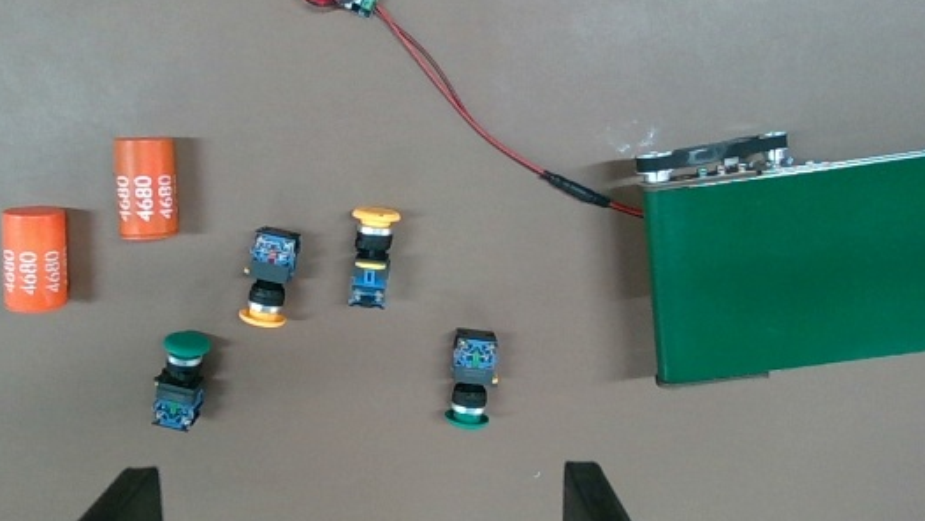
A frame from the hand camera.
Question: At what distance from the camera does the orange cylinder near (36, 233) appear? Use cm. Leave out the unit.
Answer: 54.1

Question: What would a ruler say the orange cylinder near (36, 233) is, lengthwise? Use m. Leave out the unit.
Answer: 0.086

